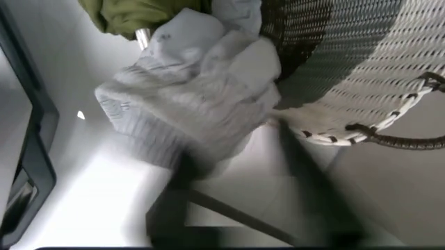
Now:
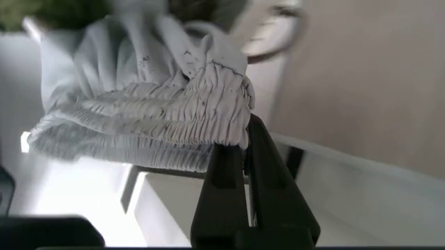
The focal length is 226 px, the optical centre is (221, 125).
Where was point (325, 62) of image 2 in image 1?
[415, 135]
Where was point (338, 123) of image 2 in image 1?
[418, 213]
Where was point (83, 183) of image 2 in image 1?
[117, 185]
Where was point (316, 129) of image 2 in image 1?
[383, 208]
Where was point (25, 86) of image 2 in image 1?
[99, 75]
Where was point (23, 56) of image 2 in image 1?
[108, 45]
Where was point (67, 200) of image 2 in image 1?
[97, 197]
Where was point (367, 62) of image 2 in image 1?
out of view
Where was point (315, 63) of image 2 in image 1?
[401, 131]
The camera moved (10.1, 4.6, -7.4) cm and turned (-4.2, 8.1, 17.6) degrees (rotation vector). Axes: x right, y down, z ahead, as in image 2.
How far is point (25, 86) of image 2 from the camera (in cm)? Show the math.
Match in image 1: (99, 75)
Lens distortion: too large to triangulate
Depth by eye: about 56.1 cm
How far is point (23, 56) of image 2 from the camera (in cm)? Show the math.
Match in image 1: (108, 45)
Lens distortion: too large to triangulate
Depth by eye: about 54.8 cm
